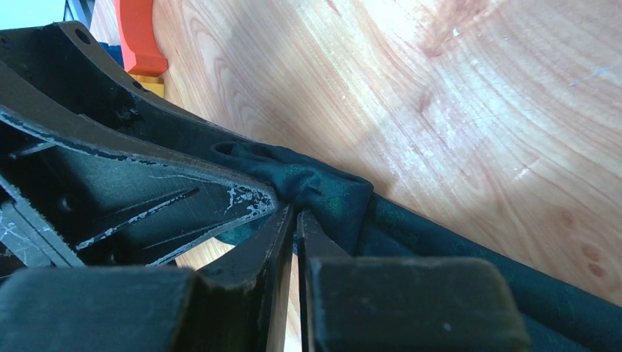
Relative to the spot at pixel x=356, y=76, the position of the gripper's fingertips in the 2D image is lower.
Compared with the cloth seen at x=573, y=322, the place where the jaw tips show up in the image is higher.
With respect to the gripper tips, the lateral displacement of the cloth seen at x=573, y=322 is 9 cm right.
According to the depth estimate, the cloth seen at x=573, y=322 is 10 cm from the camera.
